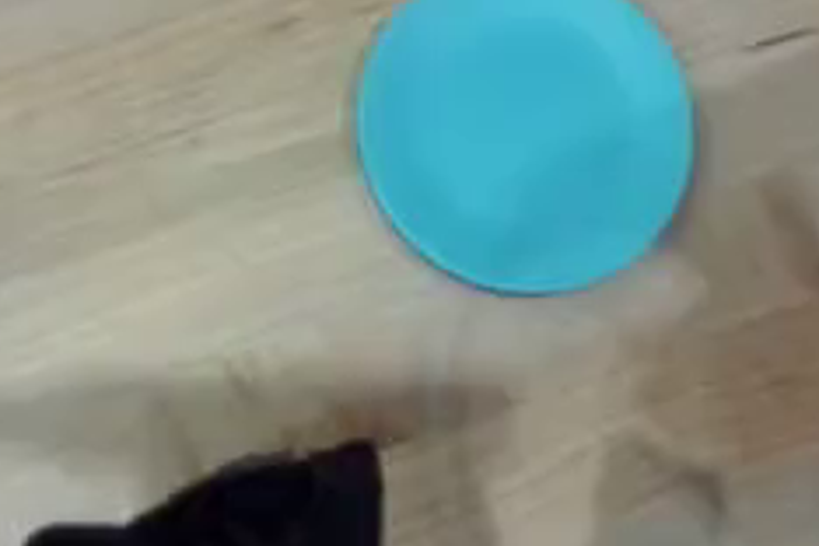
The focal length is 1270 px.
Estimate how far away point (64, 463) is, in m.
0.405
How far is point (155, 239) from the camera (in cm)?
41.6
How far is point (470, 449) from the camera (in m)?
0.422
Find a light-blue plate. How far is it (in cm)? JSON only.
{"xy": [519, 106], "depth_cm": 43.2}
